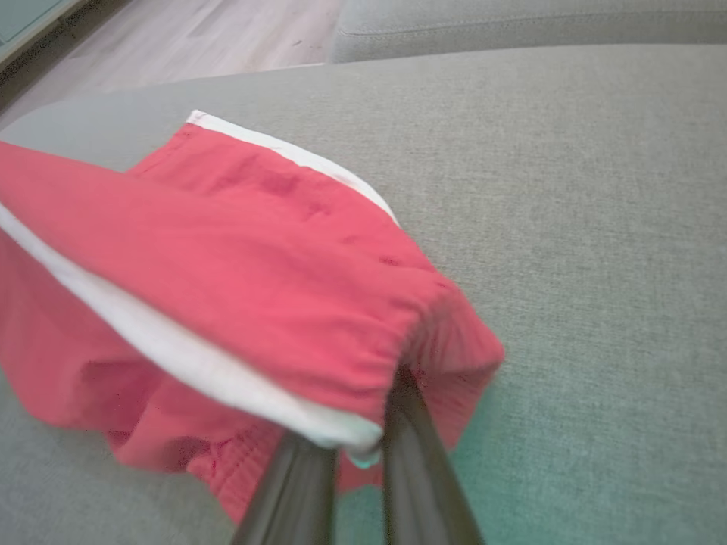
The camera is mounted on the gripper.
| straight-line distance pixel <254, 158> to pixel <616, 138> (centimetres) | 21.4 |
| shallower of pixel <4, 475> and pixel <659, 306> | pixel <659, 306> |
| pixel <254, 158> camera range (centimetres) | 24.7 |
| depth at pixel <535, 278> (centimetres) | 17.1 |
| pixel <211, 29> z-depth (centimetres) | 154.2 |
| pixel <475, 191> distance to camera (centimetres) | 20.7 |
